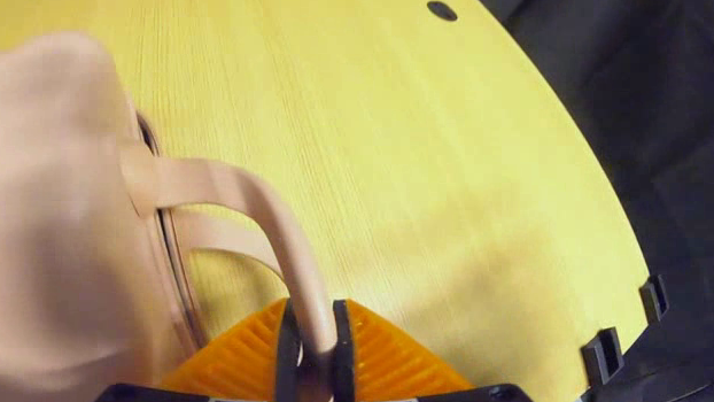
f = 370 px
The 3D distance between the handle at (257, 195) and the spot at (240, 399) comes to 8.3 cm.
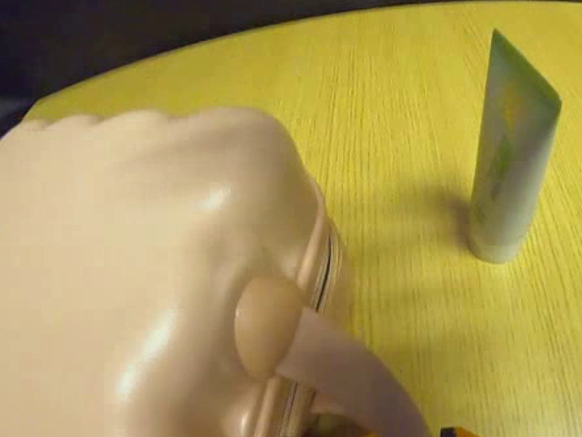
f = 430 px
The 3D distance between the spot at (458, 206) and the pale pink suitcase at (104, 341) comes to 22.8 cm.
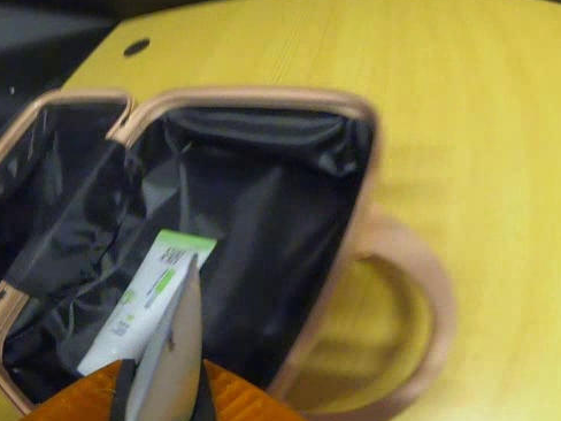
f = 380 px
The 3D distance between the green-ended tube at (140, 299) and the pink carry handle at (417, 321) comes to 20.0 cm.
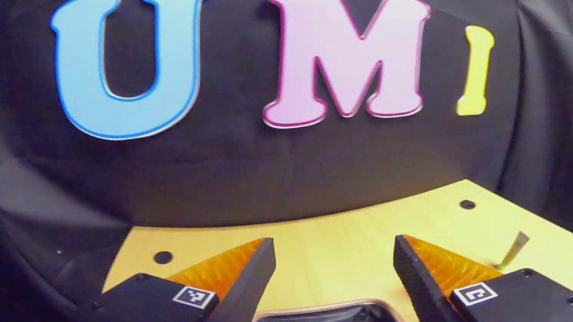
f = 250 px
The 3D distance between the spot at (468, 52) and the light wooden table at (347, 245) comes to 62.0 cm.
